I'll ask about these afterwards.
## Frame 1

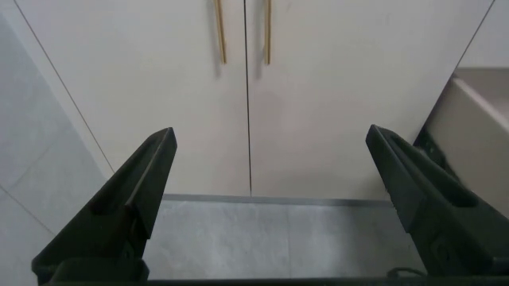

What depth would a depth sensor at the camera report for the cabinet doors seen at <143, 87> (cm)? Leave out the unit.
57.0
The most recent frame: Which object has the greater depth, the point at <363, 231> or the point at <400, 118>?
point at <363, 231>
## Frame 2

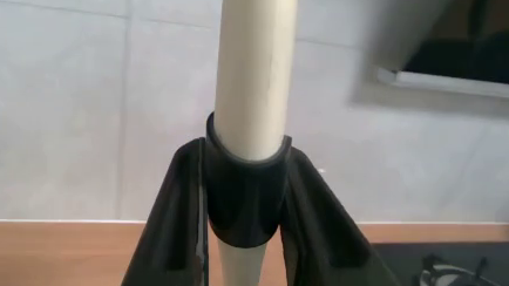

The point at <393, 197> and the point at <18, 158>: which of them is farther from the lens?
point at <393, 197>
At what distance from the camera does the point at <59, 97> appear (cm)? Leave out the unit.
64.3
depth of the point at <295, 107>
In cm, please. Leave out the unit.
77.1
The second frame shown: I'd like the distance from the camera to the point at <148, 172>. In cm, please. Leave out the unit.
77.5
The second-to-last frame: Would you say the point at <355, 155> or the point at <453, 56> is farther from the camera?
point at <355, 155>
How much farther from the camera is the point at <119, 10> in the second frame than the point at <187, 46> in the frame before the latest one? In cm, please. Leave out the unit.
10.8
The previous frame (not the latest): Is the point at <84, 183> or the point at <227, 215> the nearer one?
point at <84, 183>
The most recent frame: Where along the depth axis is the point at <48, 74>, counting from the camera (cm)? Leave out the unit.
62.0
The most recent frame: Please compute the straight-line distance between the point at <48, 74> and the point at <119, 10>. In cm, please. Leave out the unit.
16.1
